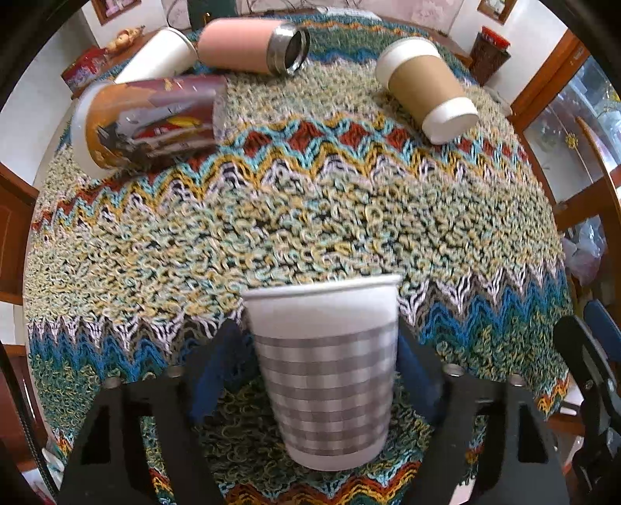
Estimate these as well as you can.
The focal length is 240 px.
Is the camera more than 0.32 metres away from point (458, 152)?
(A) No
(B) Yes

(A)

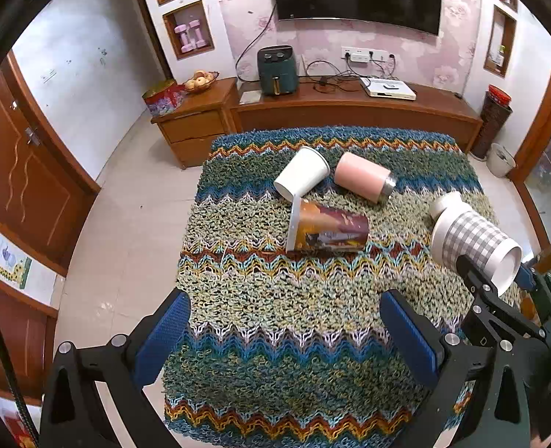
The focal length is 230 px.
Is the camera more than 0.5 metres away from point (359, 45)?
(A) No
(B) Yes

(B)

